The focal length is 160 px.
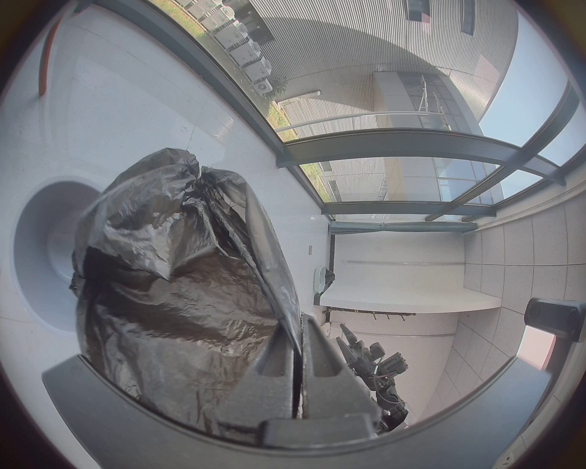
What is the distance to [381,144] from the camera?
0.92 m

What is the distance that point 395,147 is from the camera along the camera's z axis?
3.126ft

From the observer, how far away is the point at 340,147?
1.00 m
